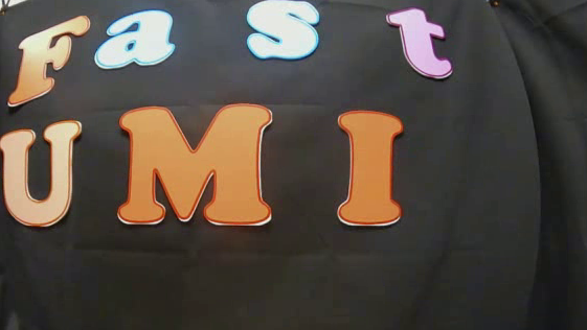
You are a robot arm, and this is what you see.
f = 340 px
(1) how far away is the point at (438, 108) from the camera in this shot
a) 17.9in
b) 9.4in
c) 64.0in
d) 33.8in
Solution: d
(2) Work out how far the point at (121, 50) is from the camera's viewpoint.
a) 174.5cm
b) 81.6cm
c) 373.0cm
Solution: b
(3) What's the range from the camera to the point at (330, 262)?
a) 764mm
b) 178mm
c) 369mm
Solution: a
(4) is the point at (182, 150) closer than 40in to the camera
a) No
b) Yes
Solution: b
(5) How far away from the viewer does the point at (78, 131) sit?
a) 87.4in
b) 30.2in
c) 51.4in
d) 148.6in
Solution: b
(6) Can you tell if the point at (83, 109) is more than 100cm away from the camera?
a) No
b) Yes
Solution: a
